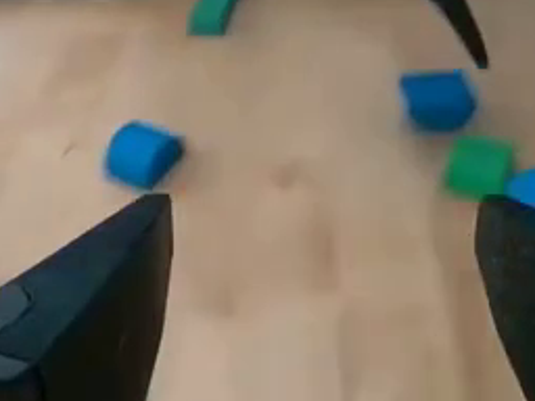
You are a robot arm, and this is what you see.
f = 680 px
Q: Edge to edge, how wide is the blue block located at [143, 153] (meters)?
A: approx. 0.034m
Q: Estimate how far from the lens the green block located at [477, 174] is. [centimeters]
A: approx. 33.6cm
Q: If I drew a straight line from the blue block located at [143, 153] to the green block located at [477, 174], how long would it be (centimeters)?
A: approx. 17.2cm
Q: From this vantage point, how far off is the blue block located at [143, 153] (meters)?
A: approx. 0.361m
